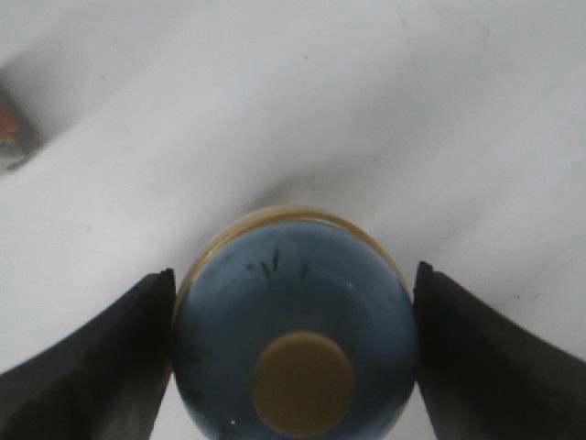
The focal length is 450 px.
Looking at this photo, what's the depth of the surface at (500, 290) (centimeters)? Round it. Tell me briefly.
The estimated depth of the surface at (500, 290) from the camera is 18 cm.
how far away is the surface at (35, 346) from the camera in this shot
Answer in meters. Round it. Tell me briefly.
Relative to the camera, the surface at (35, 346) sits at a depth of 0.17 m.
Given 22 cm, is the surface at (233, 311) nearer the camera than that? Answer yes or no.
Yes.
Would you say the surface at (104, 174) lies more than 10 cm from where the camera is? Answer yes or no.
Yes.
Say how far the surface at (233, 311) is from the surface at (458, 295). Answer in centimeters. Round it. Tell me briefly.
The distance from the surface at (233, 311) to the surface at (458, 295) is 5 cm.
